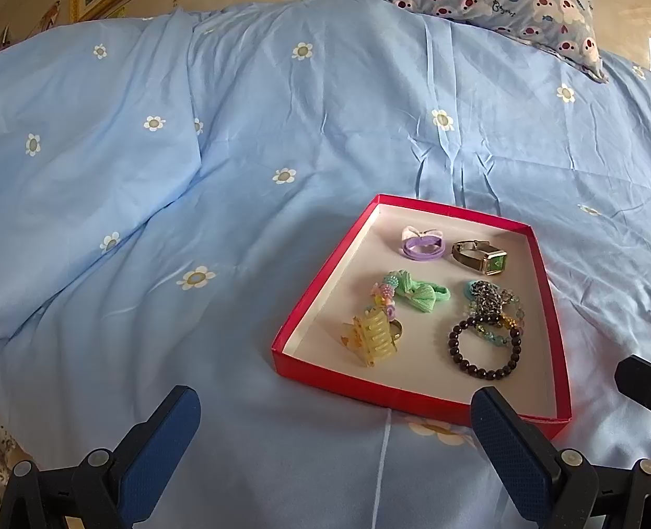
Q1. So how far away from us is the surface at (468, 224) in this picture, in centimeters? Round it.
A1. 39cm

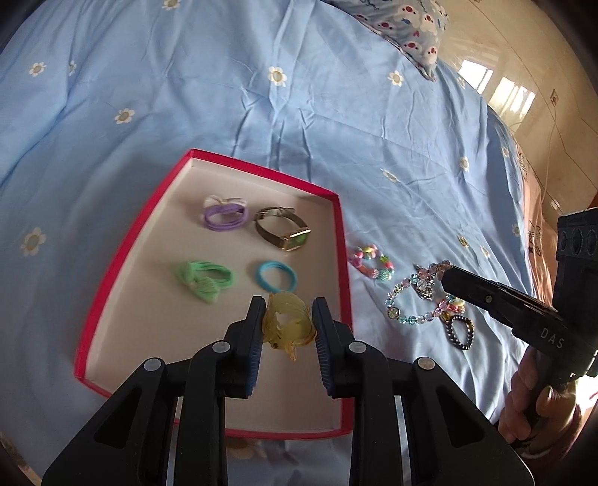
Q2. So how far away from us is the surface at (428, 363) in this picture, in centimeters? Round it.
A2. 6cm

